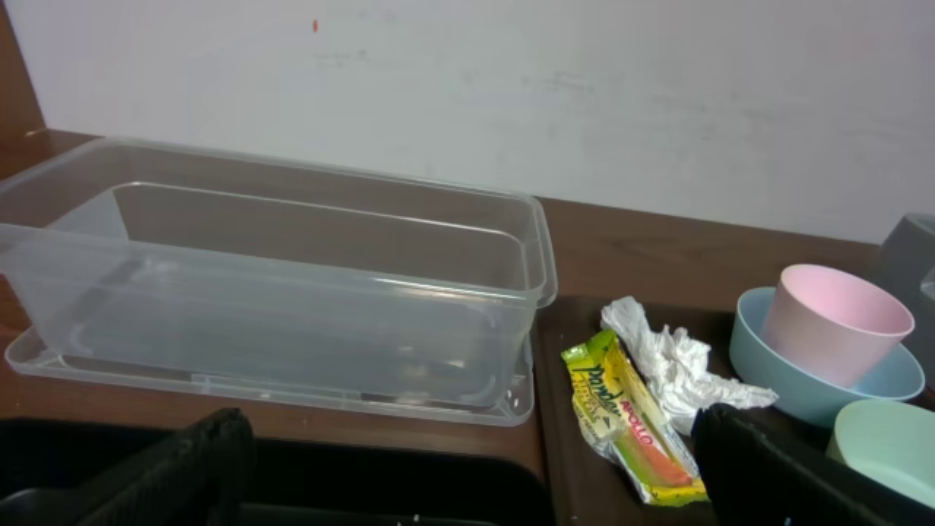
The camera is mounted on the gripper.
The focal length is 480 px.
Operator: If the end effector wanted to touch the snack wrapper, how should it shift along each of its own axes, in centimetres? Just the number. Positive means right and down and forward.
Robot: 10.0, 15.4, 15.1
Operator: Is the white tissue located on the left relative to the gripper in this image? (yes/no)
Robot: no
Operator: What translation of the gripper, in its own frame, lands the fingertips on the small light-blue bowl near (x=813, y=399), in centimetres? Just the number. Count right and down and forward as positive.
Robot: 22.8, 14.6, 17.1
